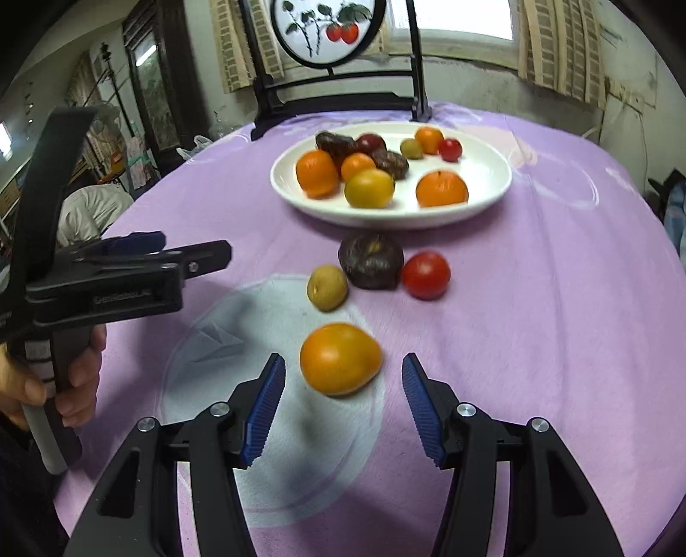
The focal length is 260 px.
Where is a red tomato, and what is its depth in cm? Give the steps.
Pixel: (425, 275)
Edge pixels: (409, 293), (444, 258)
Size in pixels = √((444 - 409)² + (293 - 258)²) = 49 px
Actual size ≈ 3.1 cm
Depth = focal length × actual size / size in pixels = 260 × 3.1 / 49 = 16.4 cm
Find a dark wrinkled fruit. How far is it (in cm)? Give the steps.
Pixel: (370, 258)
Edge pixels: (339, 261), (404, 261)
Size in pixels = 404 - 339 = 65 px
Actual size ≈ 4.3 cm
Depth = focal length × actual size / size in pixels = 260 × 4.3 / 65 = 17.2 cm
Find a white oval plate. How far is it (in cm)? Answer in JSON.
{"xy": [482, 167], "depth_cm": 24.6}
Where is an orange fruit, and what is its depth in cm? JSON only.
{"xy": [441, 186], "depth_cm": 18.2}
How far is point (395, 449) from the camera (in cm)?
11.2
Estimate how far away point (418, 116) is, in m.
0.352
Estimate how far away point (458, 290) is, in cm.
16.6
